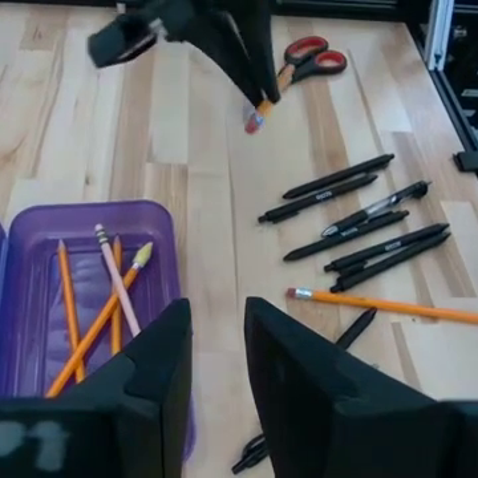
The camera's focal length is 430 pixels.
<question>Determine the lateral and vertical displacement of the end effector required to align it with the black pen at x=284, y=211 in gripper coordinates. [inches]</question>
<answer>3.5 inches to the right, then 2.4 inches down</answer>
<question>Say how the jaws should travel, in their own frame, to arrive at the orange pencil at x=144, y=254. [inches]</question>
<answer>1.8 inches to the left, then 3.2 inches down, then 10.0 inches forward</answer>
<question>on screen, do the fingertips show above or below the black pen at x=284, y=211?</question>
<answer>below</answer>
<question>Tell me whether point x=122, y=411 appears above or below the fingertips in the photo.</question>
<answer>below</answer>
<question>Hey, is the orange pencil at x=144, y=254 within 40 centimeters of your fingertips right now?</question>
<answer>yes</answer>
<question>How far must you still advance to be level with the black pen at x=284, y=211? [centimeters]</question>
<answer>31.2 centimeters</answer>
